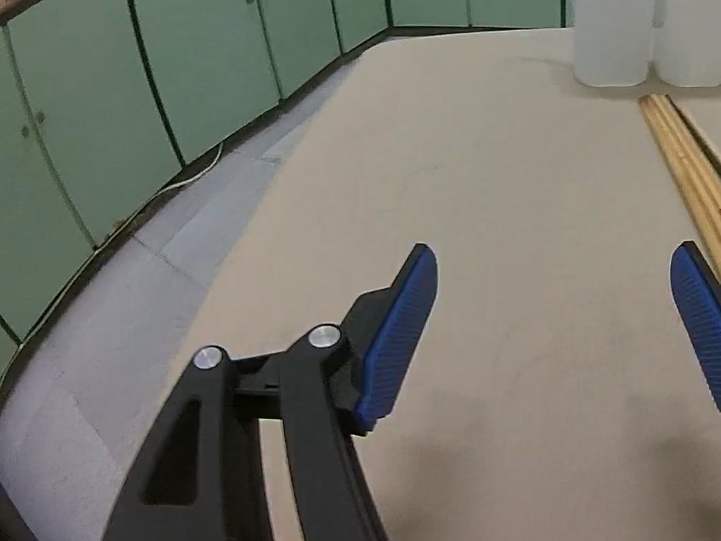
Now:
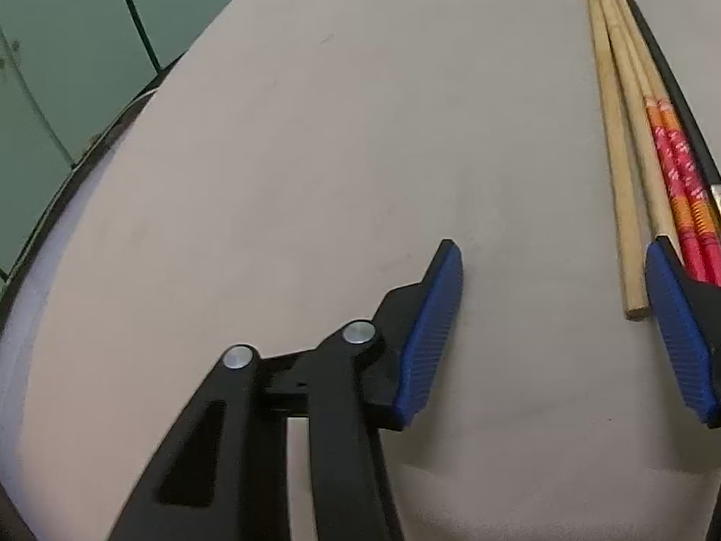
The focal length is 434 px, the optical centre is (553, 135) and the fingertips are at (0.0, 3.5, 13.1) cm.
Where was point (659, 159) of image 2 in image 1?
out of view
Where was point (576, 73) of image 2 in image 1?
[657, 195]
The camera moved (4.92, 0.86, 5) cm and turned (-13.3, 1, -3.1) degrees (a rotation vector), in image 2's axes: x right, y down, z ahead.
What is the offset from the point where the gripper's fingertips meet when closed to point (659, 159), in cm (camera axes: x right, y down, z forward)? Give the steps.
Same point in image 1: out of view, so can't triangulate
Depth by eye ≈ 15.7 cm
Right of the camera = (x - centre x) * depth / focal length = (659 - 553) * 15.7 / 434 = 3.8 cm
Down from the camera = (y - centre y) * depth / focal length = (159 - 135) * 15.7 / 434 = 0.9 cm
Offset = (right, down, depth) - fingertips = (3.8, 0.9, 15.7) - (0.0, 3.5, 13.1) = (3.8, -2.6, 2.6) cm
Is that point where the fingertips would close? no
